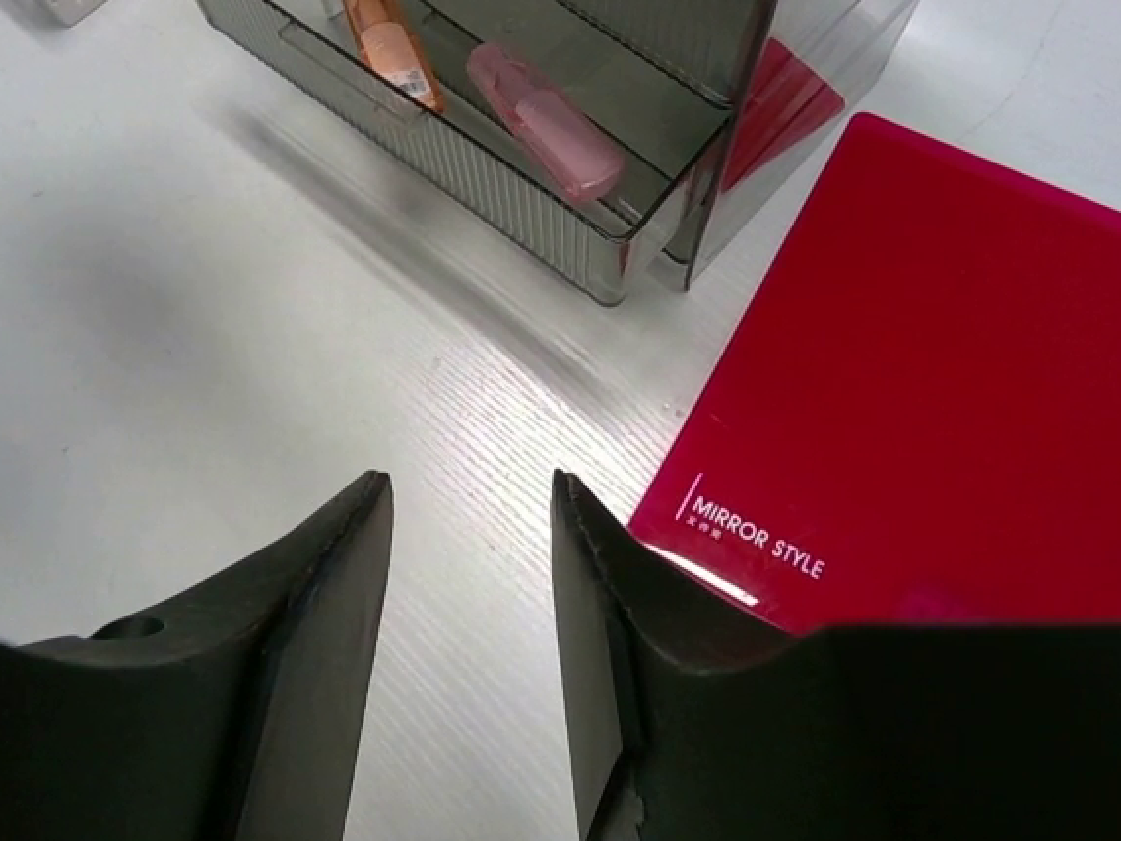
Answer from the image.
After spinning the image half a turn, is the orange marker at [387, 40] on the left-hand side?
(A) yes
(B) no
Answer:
(B) no
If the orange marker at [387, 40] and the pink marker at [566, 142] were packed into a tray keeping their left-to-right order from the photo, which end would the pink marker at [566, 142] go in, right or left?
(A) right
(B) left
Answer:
(A) right
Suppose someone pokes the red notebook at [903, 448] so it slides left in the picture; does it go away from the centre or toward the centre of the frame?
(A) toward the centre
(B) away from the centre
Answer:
(A) toward the centre
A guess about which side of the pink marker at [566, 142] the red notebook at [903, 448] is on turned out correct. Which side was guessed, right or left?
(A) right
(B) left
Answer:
(A) right
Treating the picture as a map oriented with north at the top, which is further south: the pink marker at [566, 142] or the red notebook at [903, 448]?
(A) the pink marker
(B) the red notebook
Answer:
(B) the red notebook
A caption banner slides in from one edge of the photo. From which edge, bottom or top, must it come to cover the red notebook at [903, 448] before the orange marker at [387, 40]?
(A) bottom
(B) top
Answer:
(A) bottom
